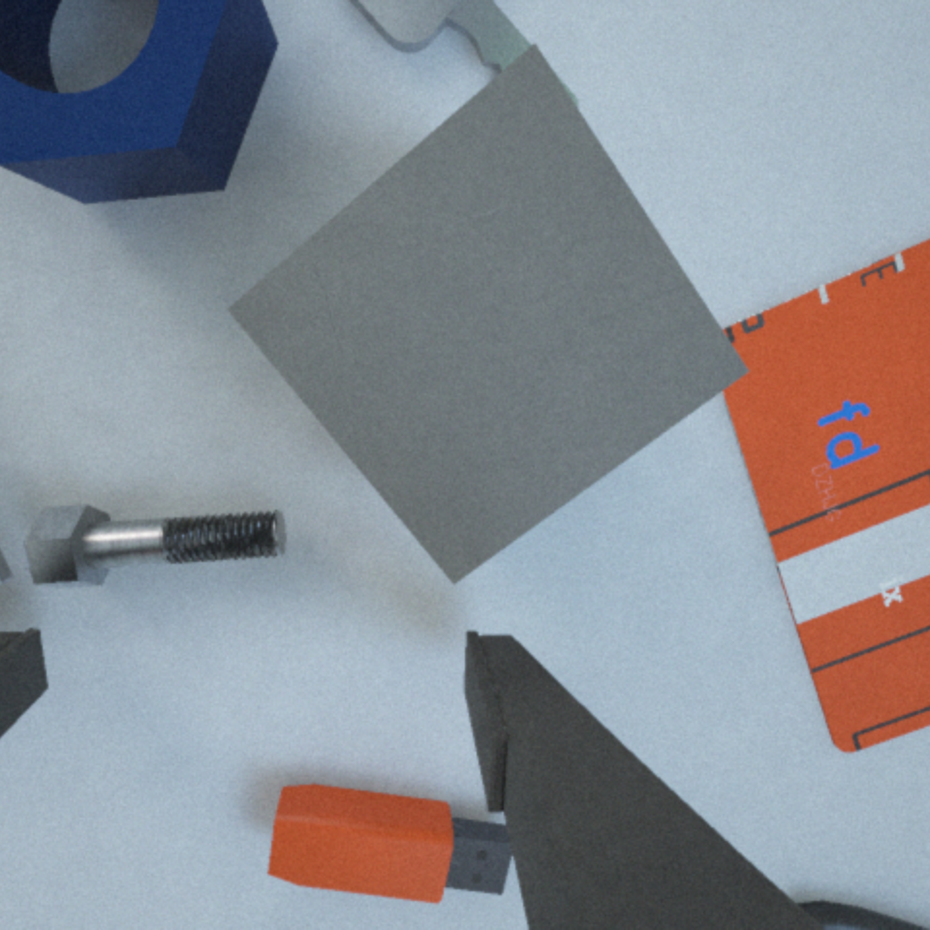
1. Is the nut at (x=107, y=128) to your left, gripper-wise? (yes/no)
yes
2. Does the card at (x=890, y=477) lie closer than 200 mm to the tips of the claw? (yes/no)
yes
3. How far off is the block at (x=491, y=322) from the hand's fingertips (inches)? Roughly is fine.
3
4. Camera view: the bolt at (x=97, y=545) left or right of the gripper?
left
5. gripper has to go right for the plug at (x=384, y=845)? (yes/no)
yes
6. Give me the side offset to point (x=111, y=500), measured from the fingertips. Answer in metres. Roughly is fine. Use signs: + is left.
0.03
